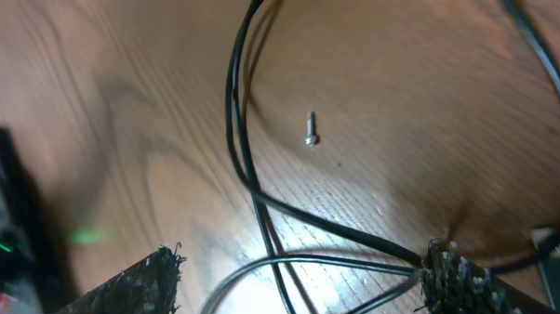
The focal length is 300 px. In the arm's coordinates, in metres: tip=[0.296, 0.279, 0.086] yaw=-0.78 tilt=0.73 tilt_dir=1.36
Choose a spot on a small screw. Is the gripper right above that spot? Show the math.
Small screw: pixel (311, 140)
Spot straight below the gripper: (362, 249)
Gap right in the picture ≈ -0.031 m
Gap up in the picture ≈ 0.068 m
Picture right, in the arm's axes = (cos(yaw), sin(yaw)) = (cos(-0.78), sin(-0.78)) = (0.711, -0.703)
Picture up, in the arm's axes = (-sin(yaw), cos(yaw)) = (0.703, 0.711)
Move = gap right × picture right + gap up × picture up = -0.031 × (0.711, -0.703) + 0.068 × (0.703, 0.711) = (0.026, 0.070) m
Target = tip + move = (0.296, 0.279) + (0.026, 0.070) = (0.322, 0.349) m
Length of the move = √(0.026² + 0.070²) = 0.075 m
Lined up (within 0.02 m)? 0.075 ≥ 0.02, so no
